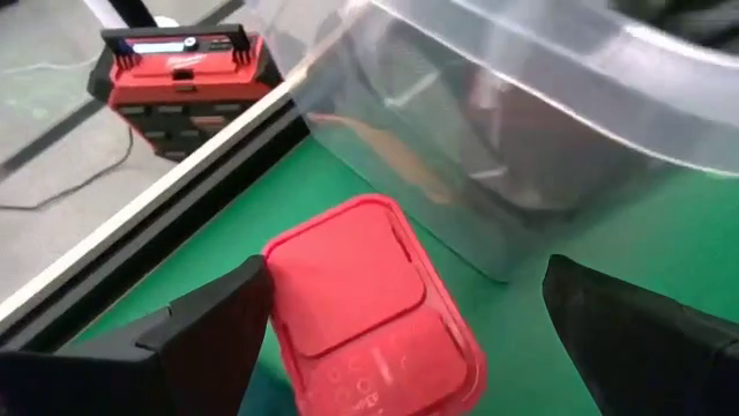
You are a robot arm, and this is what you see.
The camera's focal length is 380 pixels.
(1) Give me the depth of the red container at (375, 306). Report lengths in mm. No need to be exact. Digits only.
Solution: 104
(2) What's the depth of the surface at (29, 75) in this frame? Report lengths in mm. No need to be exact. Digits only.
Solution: 1470
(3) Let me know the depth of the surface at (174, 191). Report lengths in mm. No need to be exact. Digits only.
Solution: 206
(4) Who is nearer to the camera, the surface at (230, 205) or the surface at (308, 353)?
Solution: surface at (308, 353)
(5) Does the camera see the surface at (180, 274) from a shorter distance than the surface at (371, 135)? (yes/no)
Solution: No.
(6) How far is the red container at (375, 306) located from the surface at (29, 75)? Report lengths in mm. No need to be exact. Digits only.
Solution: 2012
